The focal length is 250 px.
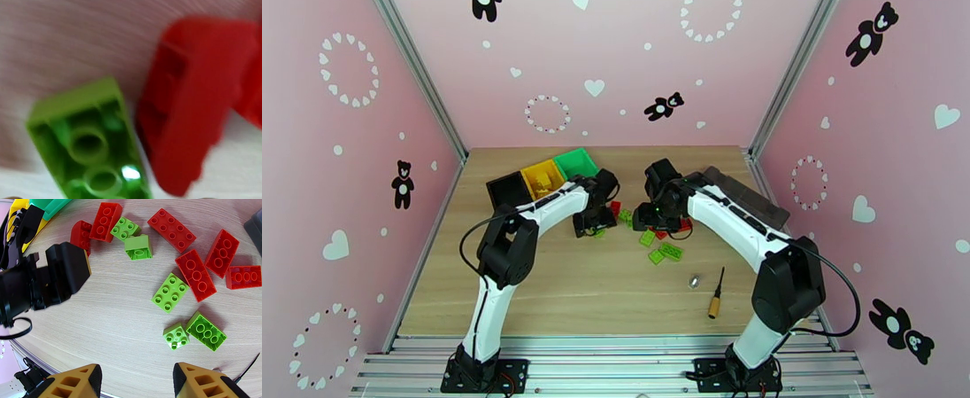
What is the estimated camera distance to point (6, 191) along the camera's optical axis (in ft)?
0.344

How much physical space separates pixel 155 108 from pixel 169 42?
0.92 inches

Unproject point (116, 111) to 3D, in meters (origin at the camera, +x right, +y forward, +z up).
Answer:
(-0.005, 0.079, -0.004)

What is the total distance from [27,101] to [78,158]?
0.032 metres

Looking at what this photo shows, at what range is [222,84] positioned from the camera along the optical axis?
0.066 metres

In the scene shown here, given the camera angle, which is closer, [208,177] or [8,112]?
[8,112]

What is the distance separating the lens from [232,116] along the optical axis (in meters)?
0.111

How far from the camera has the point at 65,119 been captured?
0.080 metres

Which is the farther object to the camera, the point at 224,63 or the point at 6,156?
the point at 6,156

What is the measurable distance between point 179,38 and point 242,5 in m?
0.040

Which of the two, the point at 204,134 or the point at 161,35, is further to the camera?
the point at 161,35

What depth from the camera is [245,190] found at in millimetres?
135

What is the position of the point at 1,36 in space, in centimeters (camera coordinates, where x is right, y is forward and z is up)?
(-4.8, 8.0, 2.3)

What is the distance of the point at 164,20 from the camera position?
0.089 m

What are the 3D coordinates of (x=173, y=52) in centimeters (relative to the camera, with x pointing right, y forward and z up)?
(1.4, 7.9, 1.5)

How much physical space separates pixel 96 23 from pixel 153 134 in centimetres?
4.4

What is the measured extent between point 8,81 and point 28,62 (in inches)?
0.44

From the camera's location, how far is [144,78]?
0.315 feet

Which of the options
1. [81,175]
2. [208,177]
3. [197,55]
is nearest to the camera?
[197,55]

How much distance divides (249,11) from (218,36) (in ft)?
0.157

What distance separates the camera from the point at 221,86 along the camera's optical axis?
66 millimetres

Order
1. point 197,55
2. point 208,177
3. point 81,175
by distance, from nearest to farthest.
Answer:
1. point 197,55
2. point 81,175
3. point 208,177

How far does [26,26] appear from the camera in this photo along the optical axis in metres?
0.081
